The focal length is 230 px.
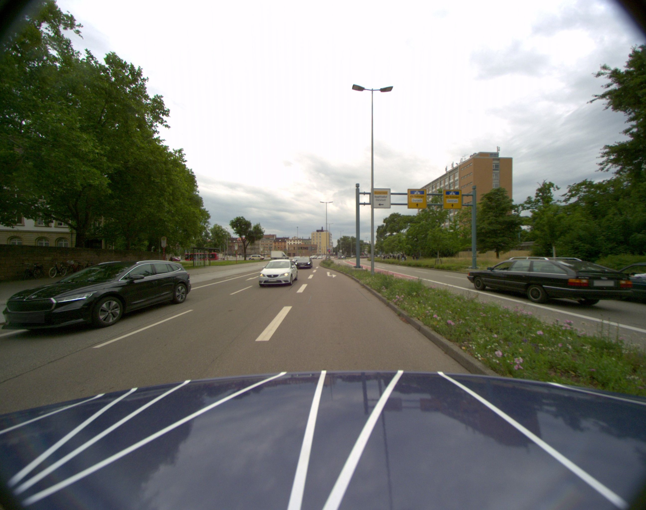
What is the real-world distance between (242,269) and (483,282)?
1029 inches

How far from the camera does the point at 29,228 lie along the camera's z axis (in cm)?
3790

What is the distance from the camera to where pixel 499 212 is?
107ft

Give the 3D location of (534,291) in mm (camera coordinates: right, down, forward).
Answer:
(6533, 1063, 7062)

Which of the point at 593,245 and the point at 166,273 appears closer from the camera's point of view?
the point at 166,273

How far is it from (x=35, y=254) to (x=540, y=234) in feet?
107

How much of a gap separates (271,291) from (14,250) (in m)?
16.5

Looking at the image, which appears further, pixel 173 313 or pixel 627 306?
pixel 173 313

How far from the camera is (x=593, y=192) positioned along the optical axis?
23077 millimetres

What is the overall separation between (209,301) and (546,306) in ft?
39.5

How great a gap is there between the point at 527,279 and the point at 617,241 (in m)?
20.2

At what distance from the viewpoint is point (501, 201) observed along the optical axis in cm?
3211

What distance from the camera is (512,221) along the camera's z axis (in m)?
31.7

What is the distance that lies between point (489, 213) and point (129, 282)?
42.7 meters

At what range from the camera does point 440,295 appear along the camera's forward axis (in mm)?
7591

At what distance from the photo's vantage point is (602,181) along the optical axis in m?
24.9

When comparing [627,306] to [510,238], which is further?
[510,238]

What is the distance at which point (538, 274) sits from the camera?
7.22 meters

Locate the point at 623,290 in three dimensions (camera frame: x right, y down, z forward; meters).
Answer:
(6.89, 0.75, 5.22)

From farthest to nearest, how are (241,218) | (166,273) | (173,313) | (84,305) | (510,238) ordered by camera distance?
(241,218) > (510,238) > (166,273) > (173,313) > (84,305)

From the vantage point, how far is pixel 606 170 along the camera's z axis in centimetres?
1549

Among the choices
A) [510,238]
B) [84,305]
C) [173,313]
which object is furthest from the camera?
[510,238]

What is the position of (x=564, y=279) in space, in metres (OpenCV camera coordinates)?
(6.80, 0.61, 6.42)
